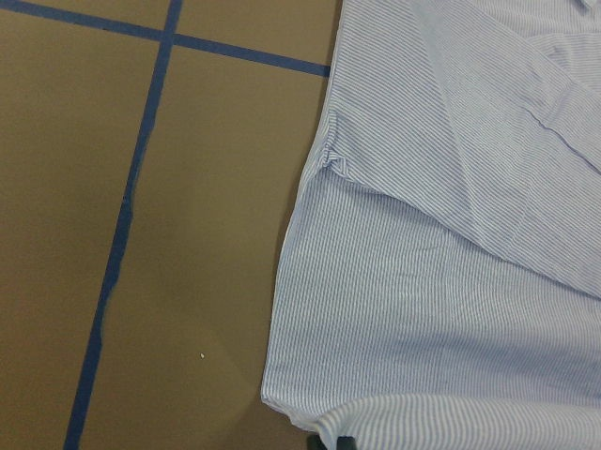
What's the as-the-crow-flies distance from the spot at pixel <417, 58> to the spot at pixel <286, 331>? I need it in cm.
25 centimetres

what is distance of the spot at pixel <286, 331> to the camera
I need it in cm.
32 centimetres from the camera.

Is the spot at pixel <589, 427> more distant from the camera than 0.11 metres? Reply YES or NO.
YES

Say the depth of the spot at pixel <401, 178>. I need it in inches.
14 inches, roughly.

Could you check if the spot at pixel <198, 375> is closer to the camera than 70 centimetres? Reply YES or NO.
YES

